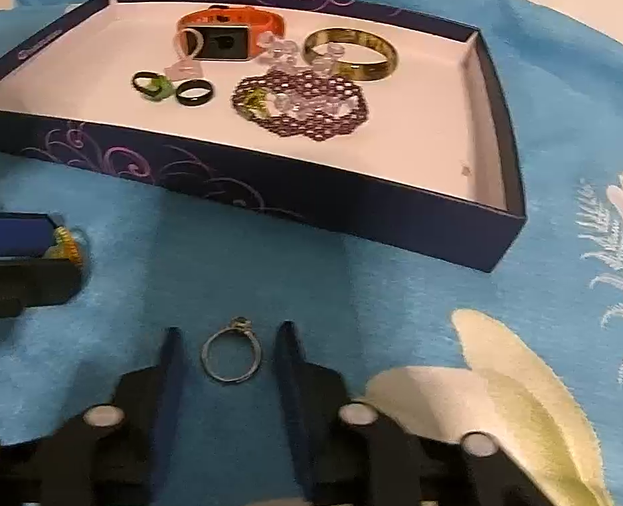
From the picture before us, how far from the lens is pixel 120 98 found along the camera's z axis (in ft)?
0.675

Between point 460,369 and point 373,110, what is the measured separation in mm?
142

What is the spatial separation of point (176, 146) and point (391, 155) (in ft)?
0.330

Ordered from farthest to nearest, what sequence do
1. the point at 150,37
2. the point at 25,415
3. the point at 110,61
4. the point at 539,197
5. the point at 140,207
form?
1. the point at 150,37
2. the point at 110,61
3. the point at 539,197
4. the point at 140,207
5. the point at 25,415

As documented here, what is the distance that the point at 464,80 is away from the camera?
0.809 feet

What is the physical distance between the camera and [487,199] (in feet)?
0.556

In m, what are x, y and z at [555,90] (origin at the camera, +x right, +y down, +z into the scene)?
(0.196, -0.119, 0.260)

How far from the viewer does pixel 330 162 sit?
0.599 ft

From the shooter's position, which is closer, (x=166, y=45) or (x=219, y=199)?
(x=219, y=199)

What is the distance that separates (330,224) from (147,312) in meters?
0.074

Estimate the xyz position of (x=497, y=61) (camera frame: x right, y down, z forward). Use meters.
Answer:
(0.154, -0.146, 0.277)

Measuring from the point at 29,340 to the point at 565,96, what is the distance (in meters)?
0.360

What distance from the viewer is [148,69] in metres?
0.227

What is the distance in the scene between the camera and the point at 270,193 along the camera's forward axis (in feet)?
0.493

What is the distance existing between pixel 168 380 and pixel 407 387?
0.242 ft

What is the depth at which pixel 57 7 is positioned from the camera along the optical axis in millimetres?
321

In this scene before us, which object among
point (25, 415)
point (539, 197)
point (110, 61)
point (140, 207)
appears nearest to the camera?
point (25, 415)

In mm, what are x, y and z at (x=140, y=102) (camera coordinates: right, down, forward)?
(-93, -85, 204)

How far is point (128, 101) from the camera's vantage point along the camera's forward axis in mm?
205

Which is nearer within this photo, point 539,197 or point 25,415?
point 25,415

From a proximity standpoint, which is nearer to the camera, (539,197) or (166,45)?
(539,197)

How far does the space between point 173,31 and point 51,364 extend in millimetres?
253

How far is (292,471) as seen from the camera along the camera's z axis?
0.106 meters
